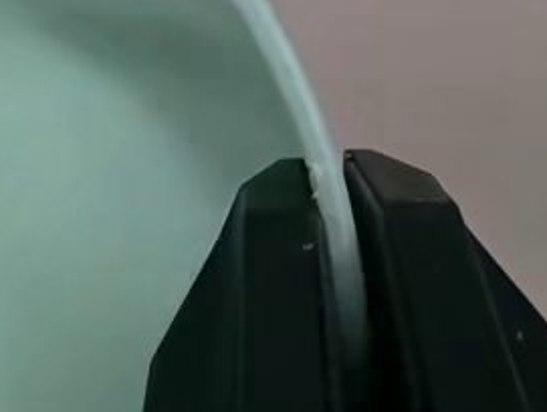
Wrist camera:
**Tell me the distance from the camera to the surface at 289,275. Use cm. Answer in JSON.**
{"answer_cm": 7}

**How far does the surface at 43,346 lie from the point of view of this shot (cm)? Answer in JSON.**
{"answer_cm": 13}

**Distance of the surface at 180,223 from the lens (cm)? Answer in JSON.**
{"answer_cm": 12}

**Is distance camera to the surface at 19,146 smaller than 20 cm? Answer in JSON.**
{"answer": true}

